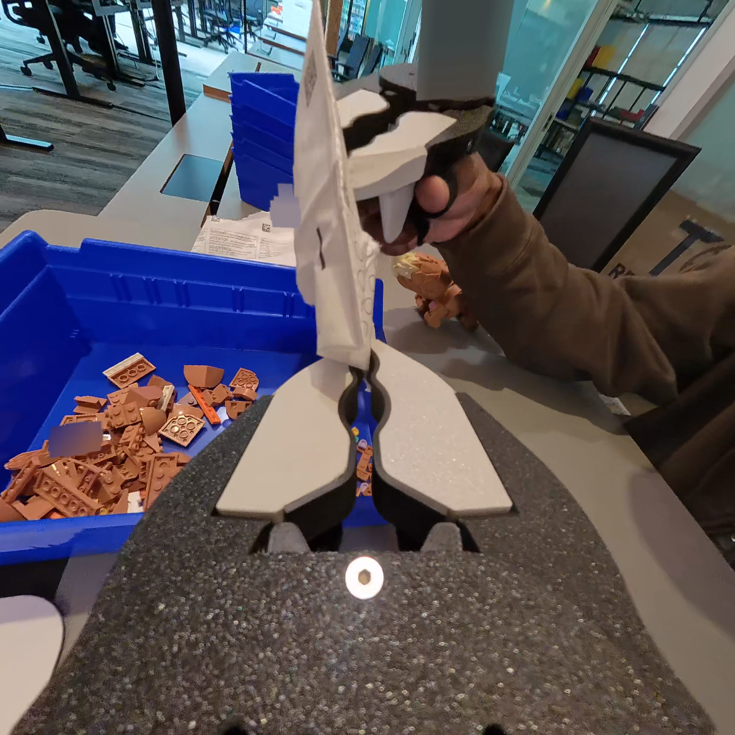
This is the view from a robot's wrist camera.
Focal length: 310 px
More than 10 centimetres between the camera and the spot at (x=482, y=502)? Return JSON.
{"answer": false}
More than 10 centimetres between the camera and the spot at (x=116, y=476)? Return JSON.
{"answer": true}
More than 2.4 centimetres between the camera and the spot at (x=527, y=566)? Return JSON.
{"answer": true}
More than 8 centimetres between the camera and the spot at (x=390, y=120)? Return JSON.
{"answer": true}
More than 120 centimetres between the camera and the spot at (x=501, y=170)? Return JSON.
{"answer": true}
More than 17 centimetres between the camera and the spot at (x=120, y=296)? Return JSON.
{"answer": true}
